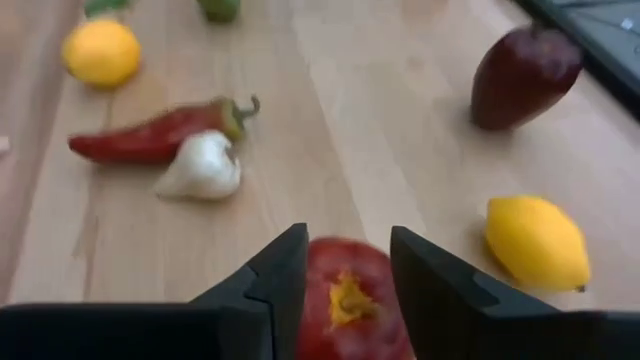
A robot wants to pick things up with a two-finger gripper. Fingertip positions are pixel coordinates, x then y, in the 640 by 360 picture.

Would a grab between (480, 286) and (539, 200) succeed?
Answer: Yes

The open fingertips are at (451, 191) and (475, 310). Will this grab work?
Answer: No

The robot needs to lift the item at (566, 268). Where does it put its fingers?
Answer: [[498, 193], [535, 312]]

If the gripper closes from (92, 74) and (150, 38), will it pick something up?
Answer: No

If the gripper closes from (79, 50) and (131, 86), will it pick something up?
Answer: Yes

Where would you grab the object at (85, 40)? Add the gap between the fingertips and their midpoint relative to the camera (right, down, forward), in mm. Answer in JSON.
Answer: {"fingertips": [[77, 89], [142, 43]], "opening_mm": 76, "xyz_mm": [-196, -108, 300]}

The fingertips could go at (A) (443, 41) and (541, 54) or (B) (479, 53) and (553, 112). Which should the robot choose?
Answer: B

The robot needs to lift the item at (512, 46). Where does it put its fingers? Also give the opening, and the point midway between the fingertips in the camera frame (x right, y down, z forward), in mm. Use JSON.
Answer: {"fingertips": [[472, 55], [576, 103]], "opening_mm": 90, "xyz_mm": [165, -86, 269]}

